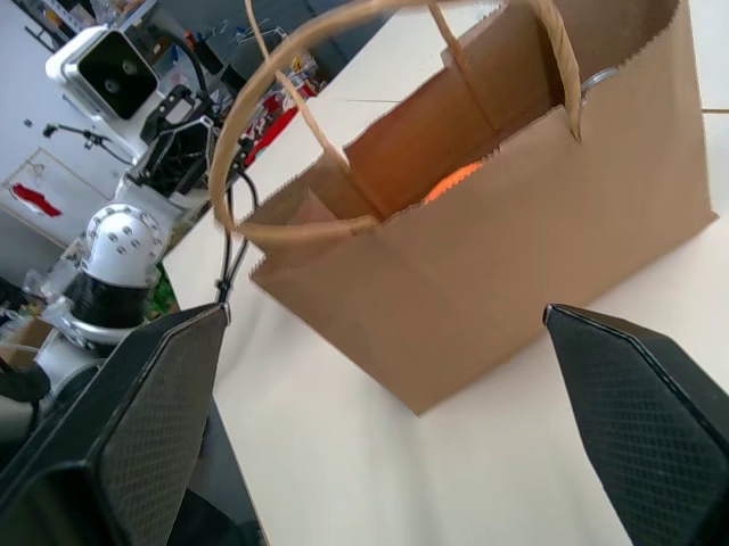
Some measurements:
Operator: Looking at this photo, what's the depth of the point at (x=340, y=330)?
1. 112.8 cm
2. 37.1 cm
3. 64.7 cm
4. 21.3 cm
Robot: 4
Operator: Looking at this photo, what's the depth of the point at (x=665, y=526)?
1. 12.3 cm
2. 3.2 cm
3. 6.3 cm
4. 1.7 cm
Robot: 3
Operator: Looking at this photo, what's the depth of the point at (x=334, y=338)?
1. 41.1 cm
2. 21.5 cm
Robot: 2
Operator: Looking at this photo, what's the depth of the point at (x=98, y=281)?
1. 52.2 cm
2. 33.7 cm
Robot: 2
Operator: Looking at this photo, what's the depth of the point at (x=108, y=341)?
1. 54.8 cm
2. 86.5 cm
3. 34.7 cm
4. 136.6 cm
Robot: 3
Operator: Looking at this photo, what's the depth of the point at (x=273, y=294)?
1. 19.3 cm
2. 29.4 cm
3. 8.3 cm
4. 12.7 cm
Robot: 1
